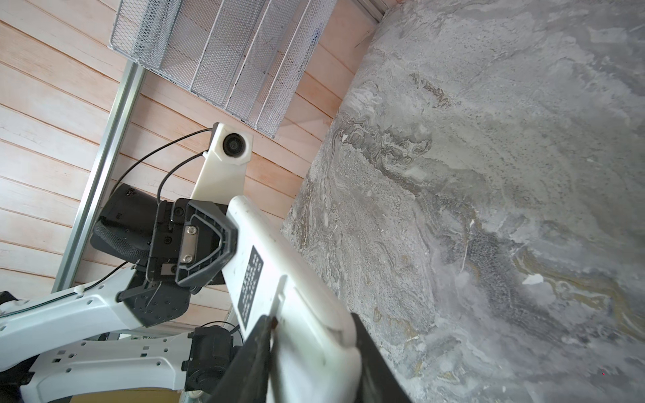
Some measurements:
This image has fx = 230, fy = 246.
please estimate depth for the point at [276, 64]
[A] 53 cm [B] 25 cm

A

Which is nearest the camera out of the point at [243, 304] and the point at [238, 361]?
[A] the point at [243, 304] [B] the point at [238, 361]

B

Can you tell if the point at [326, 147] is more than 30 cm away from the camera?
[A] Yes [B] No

A

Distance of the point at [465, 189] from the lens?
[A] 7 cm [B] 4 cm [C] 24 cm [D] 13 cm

C

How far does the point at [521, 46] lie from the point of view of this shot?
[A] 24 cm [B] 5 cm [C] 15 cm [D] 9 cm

A

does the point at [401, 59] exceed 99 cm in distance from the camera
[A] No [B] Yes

A

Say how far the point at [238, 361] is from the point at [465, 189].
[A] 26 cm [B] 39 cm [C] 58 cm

A

